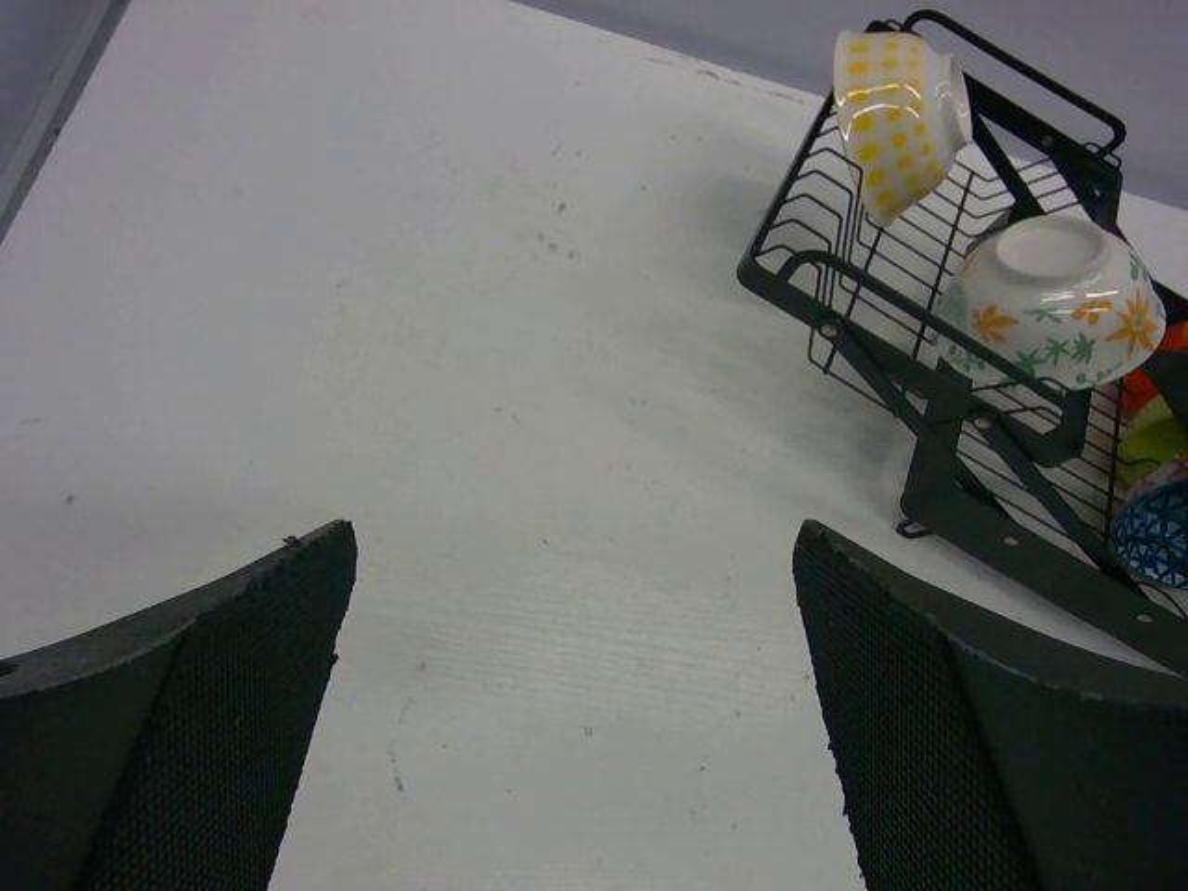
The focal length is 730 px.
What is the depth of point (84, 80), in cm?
45.3
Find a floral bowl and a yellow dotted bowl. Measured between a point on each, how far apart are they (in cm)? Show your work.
Floral bowl: pixel (1053, 292), depth ≈ 38.4 cm
Yellow dotted bowl: pixel (901, 97), depth ≈ 40.6 cm
Gap in the image plane ≈ 13.6 cm
Depth gap = 40.6 - 38.4 = 2.2 cm
Straight-line distance = √(gap in the image plane² + depth gap²) = √(13.6² + 2.2²) = 13.8 cm
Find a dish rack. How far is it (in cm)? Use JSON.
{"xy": [1005, 435], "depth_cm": 38.2}
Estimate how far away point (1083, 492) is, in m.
0.533
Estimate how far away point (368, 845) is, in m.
0.331
